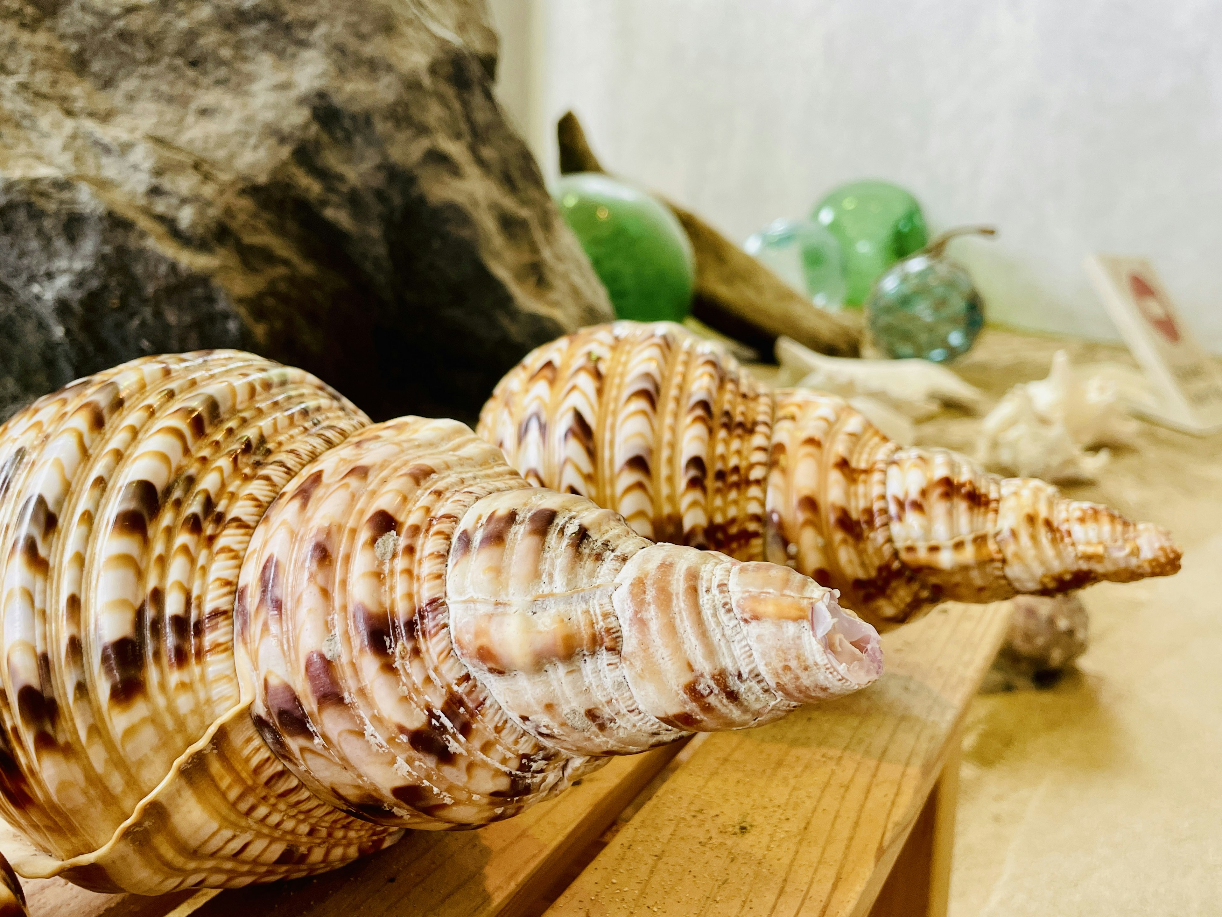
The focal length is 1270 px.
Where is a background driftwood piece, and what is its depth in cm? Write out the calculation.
Pixel: (732, 278)
Endpoints: (556, 136), (854, 356)
Size in the image = √((854 − 556)² + (356 − 136)²) = 370 px
Real size ≈ 25.0 cm
Distance = focal length × real size / size in the image = 1270 × 25.0 / 370 = 85.8 cm
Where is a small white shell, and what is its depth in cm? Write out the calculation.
Pixel: (876, 379)
Endpoints: (779, 362), (984, 399)
Size in the image = √((984 − 779)² + (399 − 362)²) = 208 px
Real size ≈ 12.8 cm
Distance = focal length × real size / size in the image = 1270 × 12.8 / 208 = 78.2 cm
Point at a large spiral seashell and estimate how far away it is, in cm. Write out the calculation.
Pixel: (796, 478)
Endpoints: (497, 390), (1172, 571)
Size in the image = √((1172 − 497)² + (571 − 390)²) = 699 px
Real size ≈ 22.3 cm
Distance = focal length × real size / size in the image = 1270 × 22.3 / 699 = 40.5 cm
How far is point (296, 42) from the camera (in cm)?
51.3
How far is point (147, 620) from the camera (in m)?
0.344
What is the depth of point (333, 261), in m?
0.520
